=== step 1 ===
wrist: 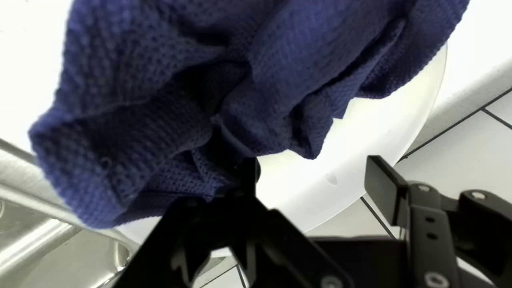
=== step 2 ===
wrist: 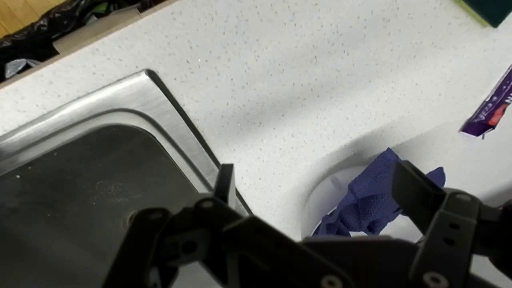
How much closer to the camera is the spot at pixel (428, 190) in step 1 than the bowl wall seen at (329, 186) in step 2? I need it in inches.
13.1 inches.
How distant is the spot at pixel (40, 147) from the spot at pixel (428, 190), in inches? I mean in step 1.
~5.6 inches.
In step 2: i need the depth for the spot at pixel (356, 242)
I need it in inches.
~3.8 inches.
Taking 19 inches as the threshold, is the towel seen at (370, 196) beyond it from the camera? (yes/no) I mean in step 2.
No.
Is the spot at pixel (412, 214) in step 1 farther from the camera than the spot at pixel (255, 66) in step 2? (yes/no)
No.
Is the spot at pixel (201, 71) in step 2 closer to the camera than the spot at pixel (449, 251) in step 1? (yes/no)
No.
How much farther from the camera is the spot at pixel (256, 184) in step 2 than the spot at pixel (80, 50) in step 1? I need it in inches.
14.6 inches.
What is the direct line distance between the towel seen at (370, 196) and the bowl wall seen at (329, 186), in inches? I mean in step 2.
~3.2 inches.
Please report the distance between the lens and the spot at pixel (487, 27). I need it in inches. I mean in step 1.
~12.3 inches.
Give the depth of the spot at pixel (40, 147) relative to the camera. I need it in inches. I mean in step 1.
~3.4 inches.
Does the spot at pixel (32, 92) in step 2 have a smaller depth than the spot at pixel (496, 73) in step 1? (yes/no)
Yes.
